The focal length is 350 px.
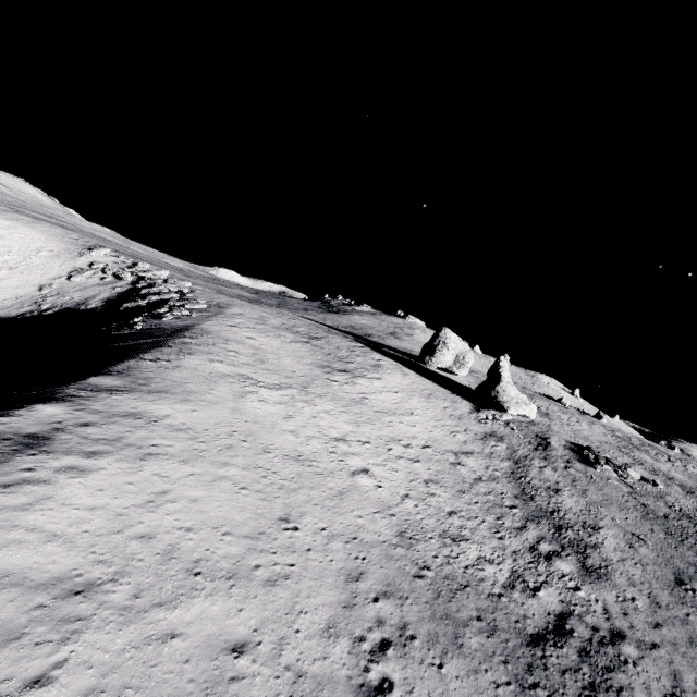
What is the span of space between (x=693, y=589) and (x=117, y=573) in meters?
29.4

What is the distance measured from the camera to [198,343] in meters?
28.0

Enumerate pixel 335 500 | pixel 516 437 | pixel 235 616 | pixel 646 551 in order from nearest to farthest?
1. pixel 235 616
2. pixel 335 500
3. pixel 646 551
4. pixel 516 437

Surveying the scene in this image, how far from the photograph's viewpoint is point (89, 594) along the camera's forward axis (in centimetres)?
868

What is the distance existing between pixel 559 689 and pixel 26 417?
2186cm

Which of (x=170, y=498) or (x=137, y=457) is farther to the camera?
(x=137, y=457)

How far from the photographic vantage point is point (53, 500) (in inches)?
413

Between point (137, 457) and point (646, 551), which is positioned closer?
point (137, 457)

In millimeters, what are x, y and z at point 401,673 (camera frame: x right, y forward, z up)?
(1601, 10562, -9853)

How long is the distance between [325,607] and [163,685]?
5268mm

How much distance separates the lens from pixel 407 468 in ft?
77.7

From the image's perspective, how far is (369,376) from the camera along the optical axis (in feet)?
124

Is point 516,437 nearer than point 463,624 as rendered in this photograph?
No

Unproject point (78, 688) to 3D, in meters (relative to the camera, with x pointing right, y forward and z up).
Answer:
(-5.42, 7.00, -6.84)

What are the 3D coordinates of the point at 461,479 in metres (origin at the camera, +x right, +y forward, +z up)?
(8.09, 25.00, -9.41)

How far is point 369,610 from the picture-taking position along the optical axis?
40.3 feet

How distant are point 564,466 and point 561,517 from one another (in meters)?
8.97

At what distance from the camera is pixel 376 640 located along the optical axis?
37.0 feet

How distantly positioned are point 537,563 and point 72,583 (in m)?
20.9

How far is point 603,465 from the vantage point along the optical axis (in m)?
32.5

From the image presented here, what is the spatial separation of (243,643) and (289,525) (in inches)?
204

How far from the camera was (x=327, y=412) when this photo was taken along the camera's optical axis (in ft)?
86.8

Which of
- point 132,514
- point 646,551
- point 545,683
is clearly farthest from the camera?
point 646,551
